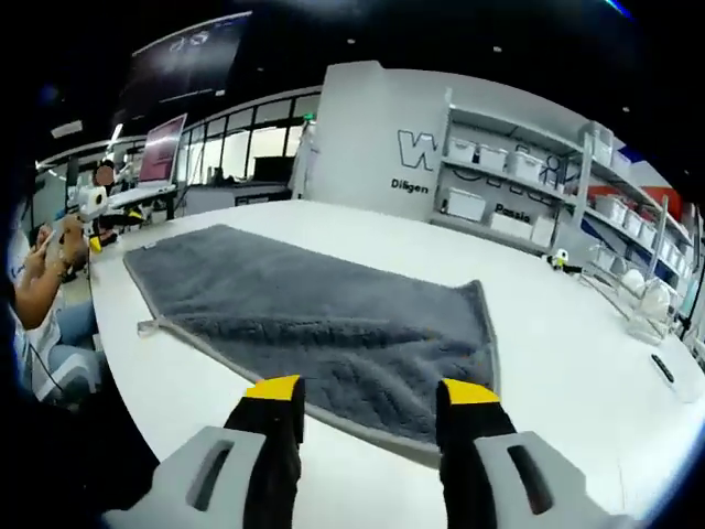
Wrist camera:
Camera distance of point (444, 234)?
a. 3.1 ft
b. 1.5 ft
a. 3.1 ft
From where this photo was taken, how far away is point (331, 97)?
a. 3.8 ft
b. 8.0 ft
b. 8.0 ft
Tell me how much more distant point (394, 123) is than point (235, 317).
a. 11.1 ft
b. 4.7 ft
c. 7.2 ft
d. 3.1 ft
c. 7.2 ft
Which one's further back, point (517, 208) or point (467, 376)?
a. point (467, 376)
b. point (517, 208)
b. point (517, 208)
how far is point (331, 97) from point (235, 317) in real life
a. 5.4 ft
b. 2.7 ft
c. 10.8 ft
c. 10.8 ft
